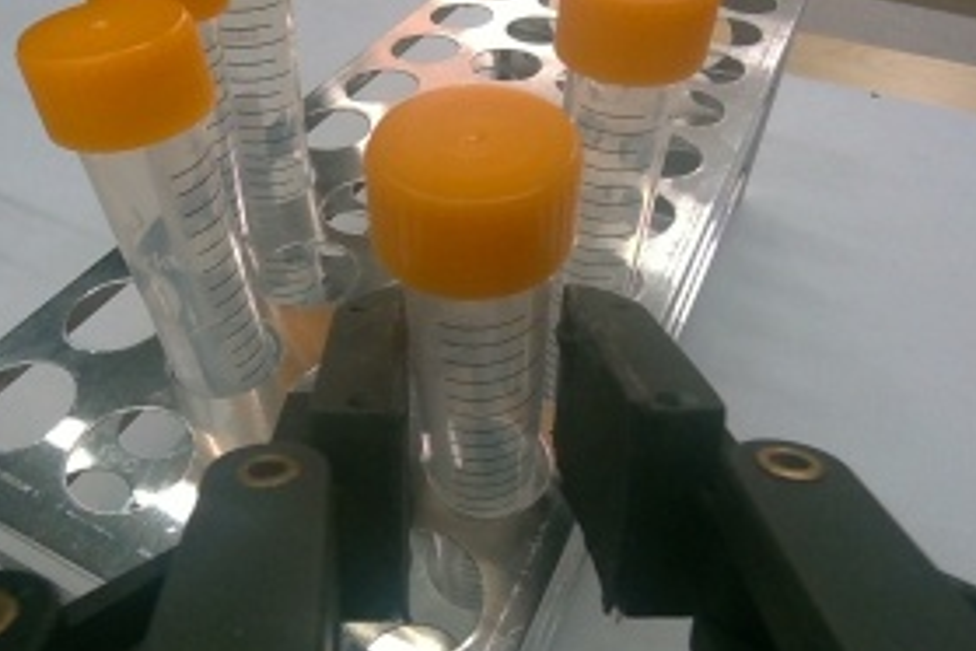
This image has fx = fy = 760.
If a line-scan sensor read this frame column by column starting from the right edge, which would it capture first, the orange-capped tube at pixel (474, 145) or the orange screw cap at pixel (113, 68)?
The orange-capped tube
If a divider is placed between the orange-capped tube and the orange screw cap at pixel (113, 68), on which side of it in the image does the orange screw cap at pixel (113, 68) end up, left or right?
Left
